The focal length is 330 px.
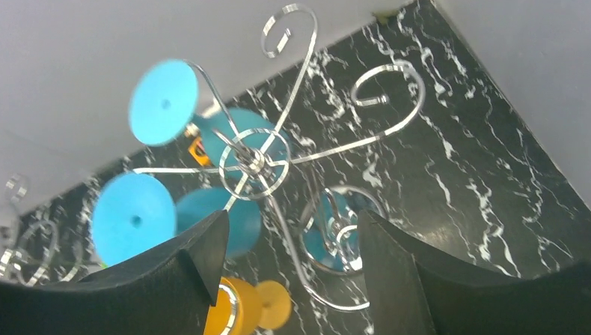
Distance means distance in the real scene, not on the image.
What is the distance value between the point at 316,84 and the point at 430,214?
321 millimetres

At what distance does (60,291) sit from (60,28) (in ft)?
1.875

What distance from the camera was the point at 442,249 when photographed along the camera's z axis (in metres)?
0.467

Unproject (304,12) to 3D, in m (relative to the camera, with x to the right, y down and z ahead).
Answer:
(0.017, -0.276, 0.582)

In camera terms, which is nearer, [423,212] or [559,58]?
[559,58]

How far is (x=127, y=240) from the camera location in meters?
0.242

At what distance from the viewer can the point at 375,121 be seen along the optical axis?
0.568m

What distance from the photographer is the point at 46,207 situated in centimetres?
79.9

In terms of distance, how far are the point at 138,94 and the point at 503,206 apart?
482 mm

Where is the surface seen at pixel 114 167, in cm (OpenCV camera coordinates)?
(-42.4, 0.0, 75.9)

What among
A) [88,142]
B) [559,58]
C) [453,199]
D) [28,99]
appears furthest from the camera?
[88,142]

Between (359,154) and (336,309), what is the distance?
25.4cm

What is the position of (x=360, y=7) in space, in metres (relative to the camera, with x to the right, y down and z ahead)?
(0.120, -0.297, 0.605)

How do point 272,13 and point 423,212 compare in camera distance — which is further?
point 272,13

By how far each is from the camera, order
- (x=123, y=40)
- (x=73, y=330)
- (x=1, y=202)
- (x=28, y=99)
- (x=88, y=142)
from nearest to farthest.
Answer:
(x=73, y=330), (x=123, y=40), (x=28, y=99), (x=88, y=142), (x=1, y=202)

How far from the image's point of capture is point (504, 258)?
43.5 centimetres

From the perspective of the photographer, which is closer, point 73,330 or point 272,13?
point 73,330

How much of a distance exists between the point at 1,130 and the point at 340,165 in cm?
61.7

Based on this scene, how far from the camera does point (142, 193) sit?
24.6 cm

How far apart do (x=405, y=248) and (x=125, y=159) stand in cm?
79.1

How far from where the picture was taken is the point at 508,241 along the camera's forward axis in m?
0.440

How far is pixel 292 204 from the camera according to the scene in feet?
1.873

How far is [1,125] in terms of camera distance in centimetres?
58.1
